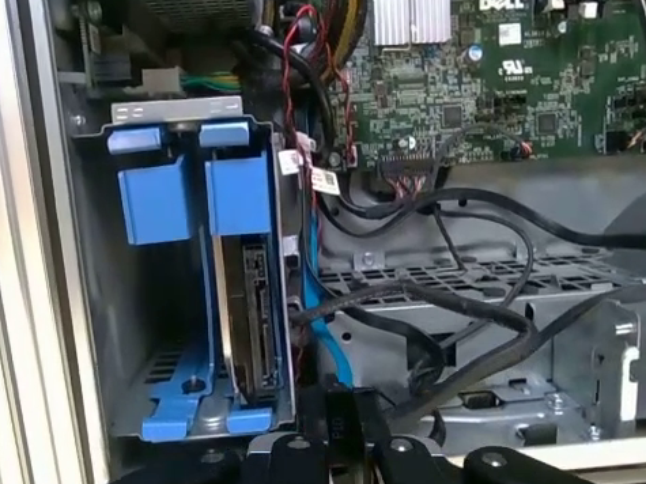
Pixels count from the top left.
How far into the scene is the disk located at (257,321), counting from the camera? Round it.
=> 20cm
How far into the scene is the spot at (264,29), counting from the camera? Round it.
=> 30cm
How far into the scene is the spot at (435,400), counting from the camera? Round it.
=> 23cm
